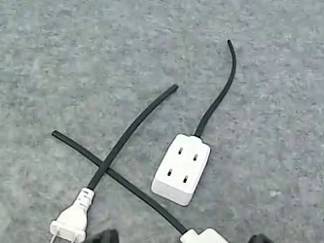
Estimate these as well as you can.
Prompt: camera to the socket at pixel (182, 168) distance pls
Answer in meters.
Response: ~0.309 meters

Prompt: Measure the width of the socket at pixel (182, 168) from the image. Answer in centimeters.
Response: ~3.0 centimeters

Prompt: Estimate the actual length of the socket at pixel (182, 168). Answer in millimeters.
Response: ~52 millimeters

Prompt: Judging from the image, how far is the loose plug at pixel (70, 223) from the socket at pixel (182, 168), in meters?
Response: ~0.085 meters

